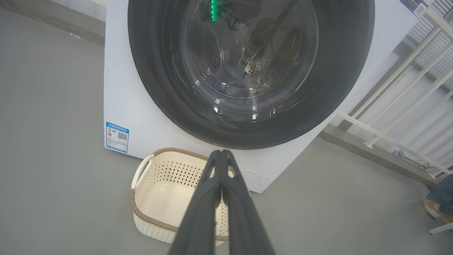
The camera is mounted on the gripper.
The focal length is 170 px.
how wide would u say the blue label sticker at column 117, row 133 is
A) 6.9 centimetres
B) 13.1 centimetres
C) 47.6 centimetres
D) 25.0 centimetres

A

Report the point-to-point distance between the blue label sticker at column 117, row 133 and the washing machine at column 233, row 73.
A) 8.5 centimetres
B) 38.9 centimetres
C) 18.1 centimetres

B

